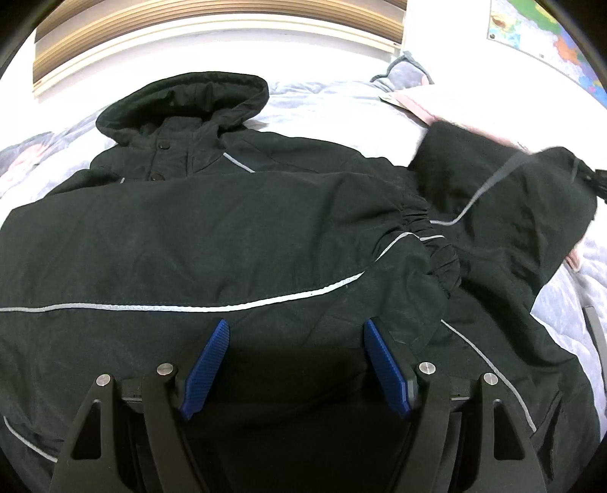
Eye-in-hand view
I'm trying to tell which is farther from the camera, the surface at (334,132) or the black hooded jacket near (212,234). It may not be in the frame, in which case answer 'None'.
surface at (334,132)

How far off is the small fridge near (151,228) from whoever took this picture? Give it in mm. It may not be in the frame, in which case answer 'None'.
None

